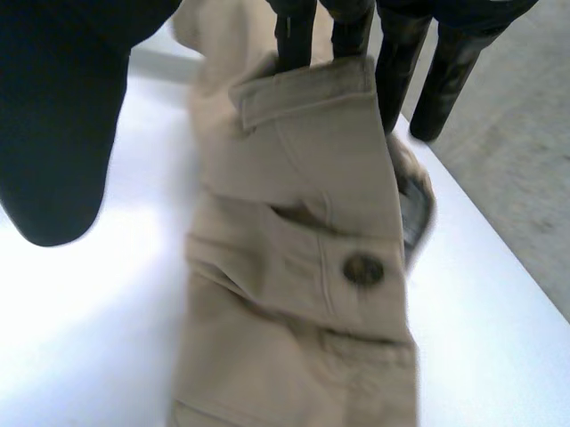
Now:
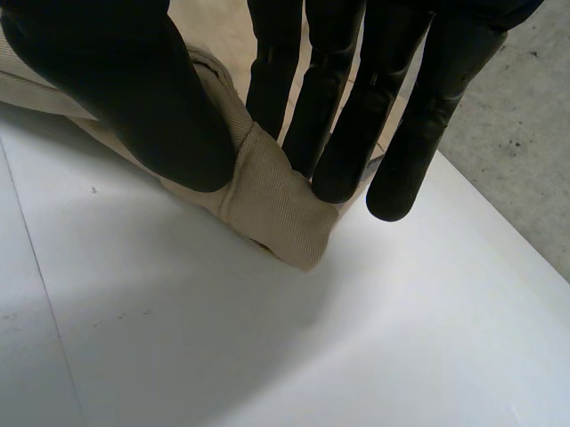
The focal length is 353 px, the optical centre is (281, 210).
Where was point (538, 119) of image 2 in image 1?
[566, 209]
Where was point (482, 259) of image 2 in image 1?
[506, 320]
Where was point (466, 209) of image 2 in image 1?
[500, 276]
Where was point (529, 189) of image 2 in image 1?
[554, 259]
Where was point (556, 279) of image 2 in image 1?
[566, 331]
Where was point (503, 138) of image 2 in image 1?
[537, 217]
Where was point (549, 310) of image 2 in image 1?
[553, 358]
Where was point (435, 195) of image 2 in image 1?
[476, 267]
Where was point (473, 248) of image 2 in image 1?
[501, 311]
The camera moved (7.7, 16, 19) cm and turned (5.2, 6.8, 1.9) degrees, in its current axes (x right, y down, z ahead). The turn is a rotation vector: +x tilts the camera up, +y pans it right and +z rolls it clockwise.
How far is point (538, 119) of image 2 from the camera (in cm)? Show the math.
Same point in image 1: (566, 209)
Lens distortion: small
Corrected for the turn = (566, 209) rotated by (-5.2, -6.8, -1.9) degrees = (504, 232)
Disparity in y = 232 − 119 = 113 px
Pixels from centre = 232 − 210 = 22 px
Depth = (focal length × move down − pixels from centre × move ahead) ÷ disparity = (353 × 16 − 22 × 19) ÷ 113 = (5648 − 418) ÷ 113 = 5230 ÷ 113 = 46.3 cm
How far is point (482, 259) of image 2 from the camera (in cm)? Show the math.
Same point in image 1: (506, 320)
Lens distortion: small
Corrected for the turn = (506, 320) rotated by (-5.2, -6.8, -1.9) degrees = (461, 341)
Disparity in y = 341 − 259 = 82 px
Pixels from centre = 341 − 210 = 131 px
Depth = (focal length × move down − pixels from centre × move ahead) ÷ disparity = (353 × 16 − 131 × 19) ÷ 82 = (5648 − 2489) ÷ 82 = 3159 ÷ 82 = 38.5 cm
